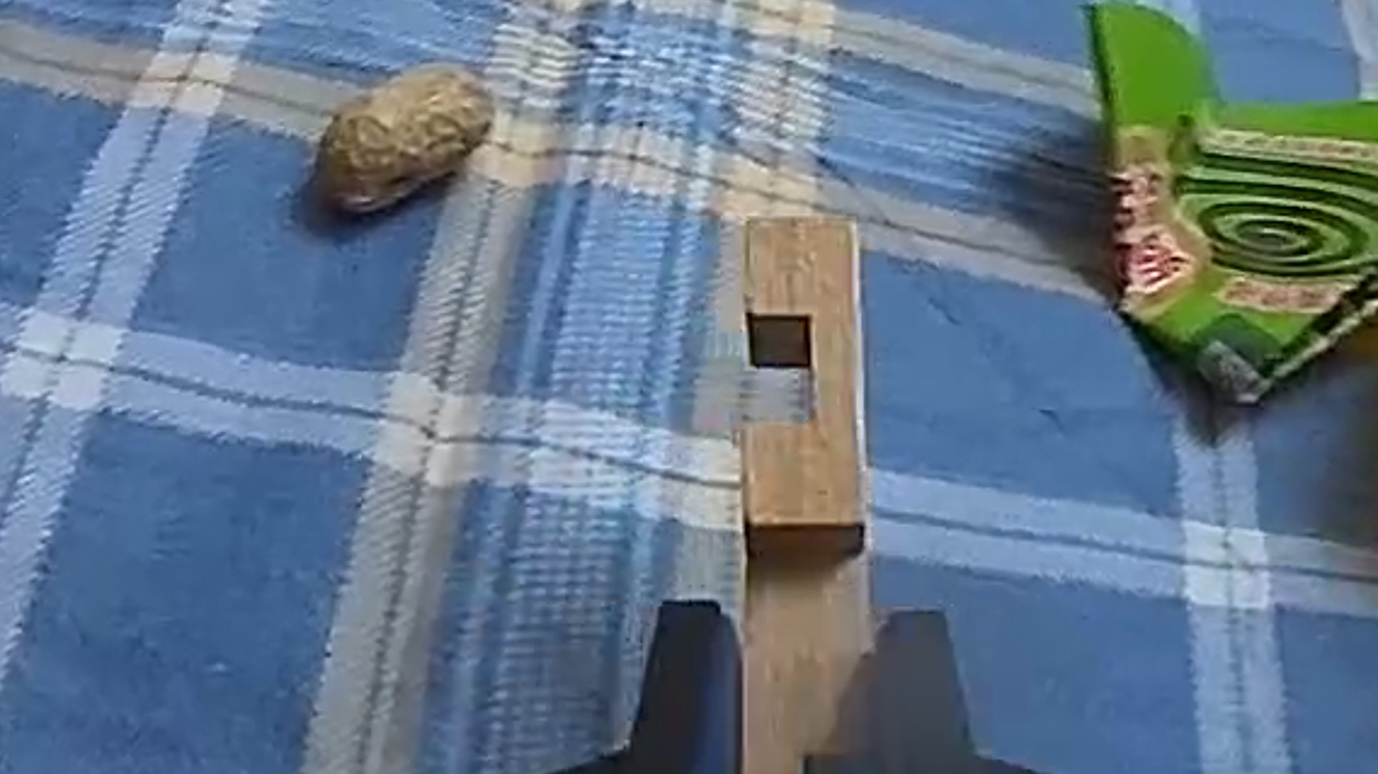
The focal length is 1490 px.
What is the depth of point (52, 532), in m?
0.15
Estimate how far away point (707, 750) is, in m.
0.10
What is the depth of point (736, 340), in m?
0.20
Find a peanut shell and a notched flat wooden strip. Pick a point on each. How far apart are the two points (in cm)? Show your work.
Peanut shell: at (403, 139), depth ≈ 18.7 cm
Notched flat wooden strip: at (796, 510), depth ≈ 12.8 cm
Gap across the image ≈ 6.4 cm
Depth gap = 18.7 - 12.8 = 5.9 cm
Distance = √(gap across the image² + depth gap²) = √(6.4² + 5.9²) = 8.7 cm
